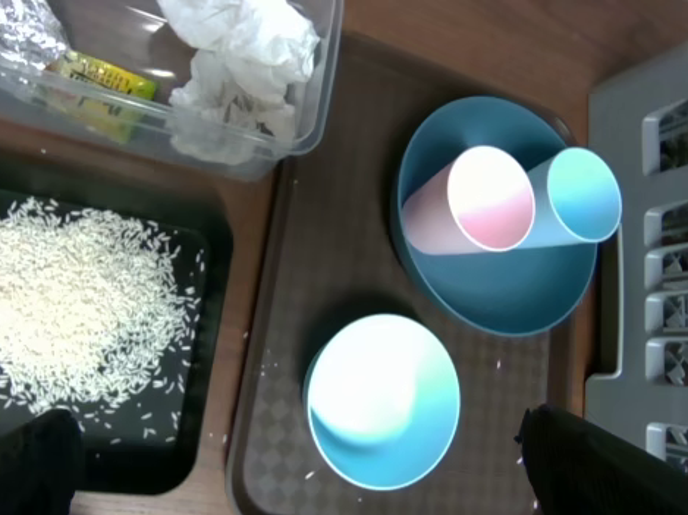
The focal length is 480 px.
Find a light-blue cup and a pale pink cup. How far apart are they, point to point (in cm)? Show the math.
Light-blue cup: at (380, 386), depth ≈ 37.4 cm
Pale pink cup: at (468, 190), depth ≈ 37.2 cm
Gap across the image ≈ 16.9 cm
Depth gap = 37.4 - 37.2 = 0.2 cm
Straight-line distance = √(gap across the image² + depth gap²) = √(16.9² + 0.2²) = 16.9 cm
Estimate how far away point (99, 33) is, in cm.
35.5
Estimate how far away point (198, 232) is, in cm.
35.6
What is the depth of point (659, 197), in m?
0.424
